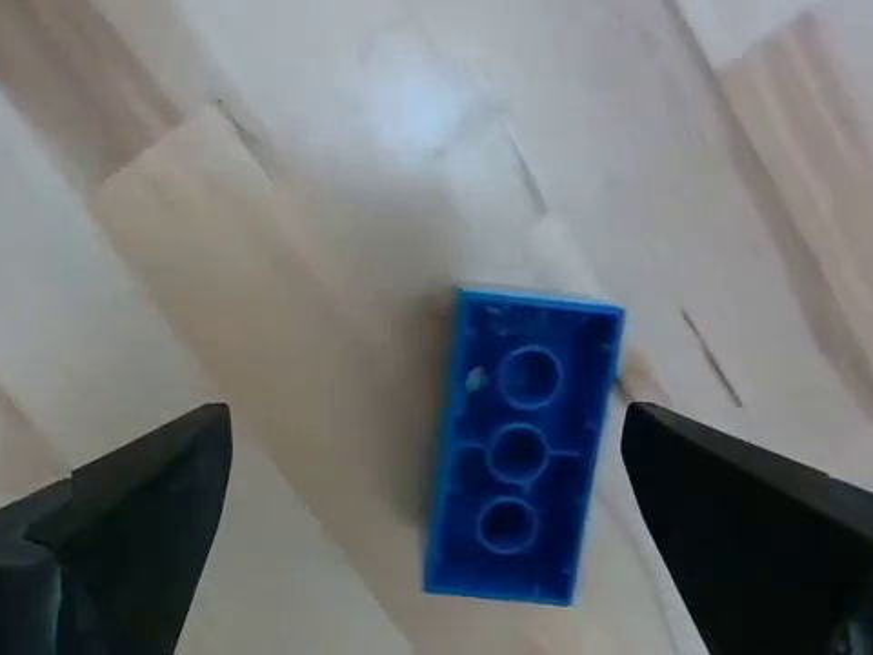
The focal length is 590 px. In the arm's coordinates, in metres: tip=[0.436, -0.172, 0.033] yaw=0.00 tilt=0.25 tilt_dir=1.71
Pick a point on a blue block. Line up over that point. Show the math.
Blue block: at (535, 342)
Spot straight below the gripper: (421, 394)
Gap right in the image: about 0.022 m
Gap up in the image: about 0.015 m
Image right, in the arm's axes = (cos(yaw), sin(yaw)) = (cos(0.00), sin(0.00)) = (1.000, 0.000)
Image up, in the arm's axes = (-sin(yaw), cos(yaw)) = (0.000, 1.000)
Move = gap right * image right + gap up * image up = 0.022 * (1.000, 0.000) + 0.015 * (0.000, 1.000) = (0.022, 0.015) m
Goal = tip + move = (0.436, -0.172) + (0.022, 0.015) = (0.458, -0.157) m
Distance to move = sqrt(0.022^2 + 0.015^2) = 0.027 m
Lined up before the move (within 0.02 m)? 0.027 >= 0.02, so no
